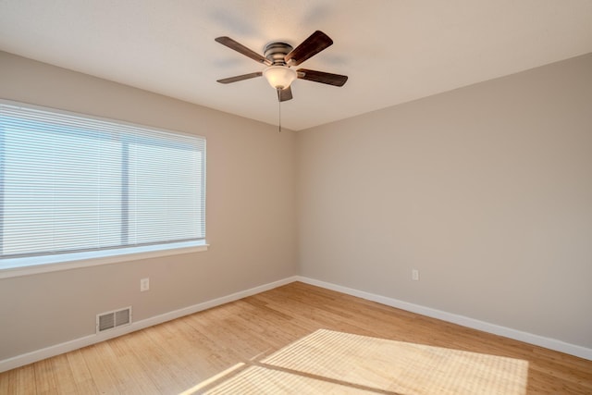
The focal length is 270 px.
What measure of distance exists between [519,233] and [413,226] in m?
0.98

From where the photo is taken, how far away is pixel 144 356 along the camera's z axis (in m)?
2.24

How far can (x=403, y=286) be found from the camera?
325 centimetres

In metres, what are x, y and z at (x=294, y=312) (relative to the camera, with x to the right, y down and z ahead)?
(-0.02, 1.36, 3.15)

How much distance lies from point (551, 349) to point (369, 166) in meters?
2.49

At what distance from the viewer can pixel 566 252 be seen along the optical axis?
2285 millimetres

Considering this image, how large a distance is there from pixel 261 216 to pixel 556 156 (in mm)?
3273

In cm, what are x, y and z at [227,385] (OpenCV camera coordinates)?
(-49, 133, 189)

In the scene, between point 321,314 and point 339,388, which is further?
point 321,314

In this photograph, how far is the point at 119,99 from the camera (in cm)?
265

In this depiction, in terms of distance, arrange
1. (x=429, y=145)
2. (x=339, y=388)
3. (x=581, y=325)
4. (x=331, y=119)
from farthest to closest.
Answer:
(x=331, y=119), (x=429, y=145), (x=581, y=325), (x=339, y=388)

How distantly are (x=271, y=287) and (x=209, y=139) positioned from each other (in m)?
2.30

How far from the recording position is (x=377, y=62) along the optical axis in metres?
2.27

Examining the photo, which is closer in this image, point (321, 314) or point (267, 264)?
point (321, 314)

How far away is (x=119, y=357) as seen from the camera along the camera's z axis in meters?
2.23

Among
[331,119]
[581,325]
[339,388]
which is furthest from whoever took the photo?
[331,119]

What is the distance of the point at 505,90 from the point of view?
101 inches

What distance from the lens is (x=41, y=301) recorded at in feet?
7.23

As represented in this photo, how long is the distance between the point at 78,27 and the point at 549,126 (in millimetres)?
3799

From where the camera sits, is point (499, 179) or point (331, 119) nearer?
point (499, 179)

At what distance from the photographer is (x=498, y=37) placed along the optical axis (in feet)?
6.37

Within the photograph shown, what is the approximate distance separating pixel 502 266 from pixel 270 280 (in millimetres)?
2853

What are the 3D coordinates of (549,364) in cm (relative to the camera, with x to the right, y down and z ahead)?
(203, 133, 213)
